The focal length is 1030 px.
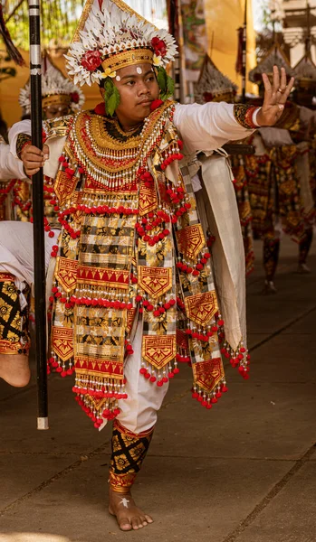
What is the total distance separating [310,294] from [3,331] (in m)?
5.83

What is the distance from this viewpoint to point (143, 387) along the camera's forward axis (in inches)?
142

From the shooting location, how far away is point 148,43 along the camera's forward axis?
12.1 feet

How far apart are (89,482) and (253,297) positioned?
531 cm

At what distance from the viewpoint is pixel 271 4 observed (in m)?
16.6

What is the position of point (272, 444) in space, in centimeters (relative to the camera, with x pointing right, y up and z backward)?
(51, -78, -457)

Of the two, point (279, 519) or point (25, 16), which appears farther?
point (25, 16)

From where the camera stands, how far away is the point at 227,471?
422 cm

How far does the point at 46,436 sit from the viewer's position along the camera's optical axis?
15.9ft

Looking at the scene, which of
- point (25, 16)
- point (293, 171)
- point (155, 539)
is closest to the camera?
point (155, 539)

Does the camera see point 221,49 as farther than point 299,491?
Yes

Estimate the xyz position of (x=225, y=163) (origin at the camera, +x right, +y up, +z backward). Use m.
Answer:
(0.24, 0.38, -3.67)

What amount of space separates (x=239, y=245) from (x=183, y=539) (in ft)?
3.47

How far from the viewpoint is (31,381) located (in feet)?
20.1

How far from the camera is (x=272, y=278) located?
947 cm

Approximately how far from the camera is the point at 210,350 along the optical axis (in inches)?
147

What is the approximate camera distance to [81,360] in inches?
145

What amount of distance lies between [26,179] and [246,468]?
1493 millimetres

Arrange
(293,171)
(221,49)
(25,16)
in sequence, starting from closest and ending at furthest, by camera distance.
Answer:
(25,16), (293,171), (221,49)

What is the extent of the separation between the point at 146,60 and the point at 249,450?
1803 mm

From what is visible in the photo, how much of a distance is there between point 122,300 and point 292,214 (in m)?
6.44

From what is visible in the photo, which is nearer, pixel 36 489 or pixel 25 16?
pixel 36 489

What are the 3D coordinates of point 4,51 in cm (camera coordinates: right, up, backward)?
(-145, 208, -973)
